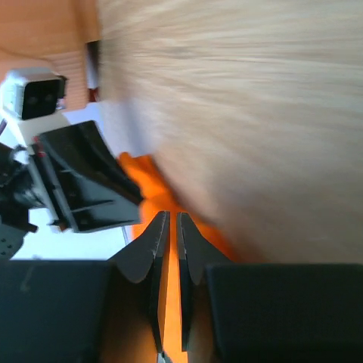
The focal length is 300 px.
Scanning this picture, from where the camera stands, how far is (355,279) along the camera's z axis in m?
0.034

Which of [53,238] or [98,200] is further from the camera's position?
[53,238]

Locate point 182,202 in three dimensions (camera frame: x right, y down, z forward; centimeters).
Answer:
(0.0, 1.5, 20.8)

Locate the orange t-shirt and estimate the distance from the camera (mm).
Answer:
[139,169], 258 mm

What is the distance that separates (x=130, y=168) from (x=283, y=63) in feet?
0.663

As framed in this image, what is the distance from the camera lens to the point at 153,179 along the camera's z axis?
0.798 ft

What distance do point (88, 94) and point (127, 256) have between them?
20.72 inches

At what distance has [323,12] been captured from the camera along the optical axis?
0.213ft

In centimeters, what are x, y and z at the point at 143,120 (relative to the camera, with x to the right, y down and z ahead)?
(-3.3, -5.3, 25.7)

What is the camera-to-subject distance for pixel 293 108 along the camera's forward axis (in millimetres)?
81

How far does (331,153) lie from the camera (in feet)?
0.238

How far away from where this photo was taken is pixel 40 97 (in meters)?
0.273

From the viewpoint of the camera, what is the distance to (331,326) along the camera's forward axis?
0.100ft

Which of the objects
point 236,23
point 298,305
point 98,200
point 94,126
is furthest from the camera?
point 94,126

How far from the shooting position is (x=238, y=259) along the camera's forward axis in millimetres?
141

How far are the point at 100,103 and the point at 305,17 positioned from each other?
0.579 m

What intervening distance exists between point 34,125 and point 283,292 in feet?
0.962

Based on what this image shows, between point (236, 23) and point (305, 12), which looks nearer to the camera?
point (305, 12)
